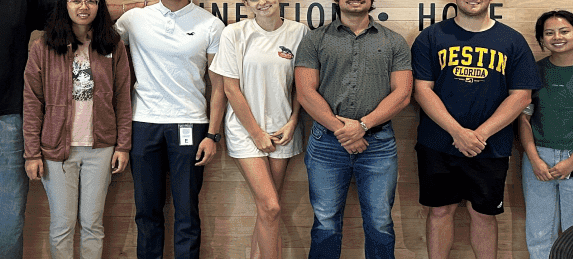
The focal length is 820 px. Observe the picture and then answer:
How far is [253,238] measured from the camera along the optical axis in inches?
168

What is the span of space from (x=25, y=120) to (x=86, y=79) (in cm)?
34

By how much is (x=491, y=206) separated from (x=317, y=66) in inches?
44.3

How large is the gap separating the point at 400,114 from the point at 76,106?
5.44ft

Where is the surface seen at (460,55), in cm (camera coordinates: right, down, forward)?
(84, -36, 394)

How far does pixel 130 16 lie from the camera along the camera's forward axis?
406 cm

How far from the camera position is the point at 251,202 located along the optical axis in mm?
4394

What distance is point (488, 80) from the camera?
3.92 meters

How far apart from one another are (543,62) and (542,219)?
79 cm

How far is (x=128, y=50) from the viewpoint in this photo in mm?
4095

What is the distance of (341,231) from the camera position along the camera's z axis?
4.16m

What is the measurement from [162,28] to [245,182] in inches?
37.2

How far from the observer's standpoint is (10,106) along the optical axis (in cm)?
389

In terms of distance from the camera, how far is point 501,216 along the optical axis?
441 centimetres

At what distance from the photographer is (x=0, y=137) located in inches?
152

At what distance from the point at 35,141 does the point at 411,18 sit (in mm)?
2000

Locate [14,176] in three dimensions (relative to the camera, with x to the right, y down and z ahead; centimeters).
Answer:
(-130, 23, 393)

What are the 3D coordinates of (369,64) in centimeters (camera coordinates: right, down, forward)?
(40, -31, 390)
